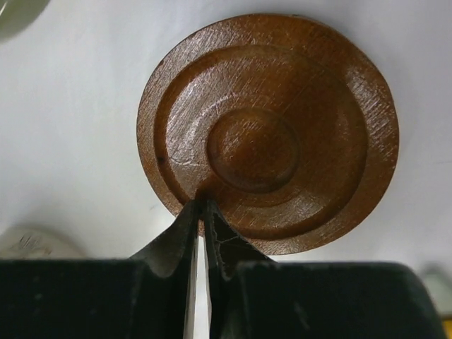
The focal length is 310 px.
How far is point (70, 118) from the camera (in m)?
0.163
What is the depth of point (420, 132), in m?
0.117
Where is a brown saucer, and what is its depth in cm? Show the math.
Pixel: (268, 126)
Opposite edges: (150, 77), (390, 180)
Apparent span = √((390 - 150)² + (180 - 77)²) = 261 px
Real span ≈ 10.7 cm
Distance from the camera = focal length × real span / apparent span = 310 × 10.7 / 261 = 12.7 cm
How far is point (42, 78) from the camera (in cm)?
15.6
